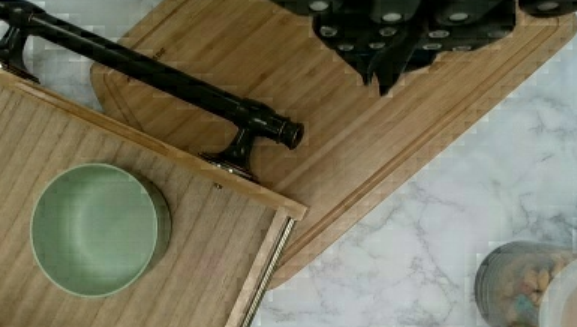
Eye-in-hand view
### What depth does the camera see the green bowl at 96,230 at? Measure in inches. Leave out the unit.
17.4

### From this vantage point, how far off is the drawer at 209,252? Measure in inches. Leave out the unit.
17.3

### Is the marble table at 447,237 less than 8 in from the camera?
No

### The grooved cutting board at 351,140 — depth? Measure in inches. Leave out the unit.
18.0

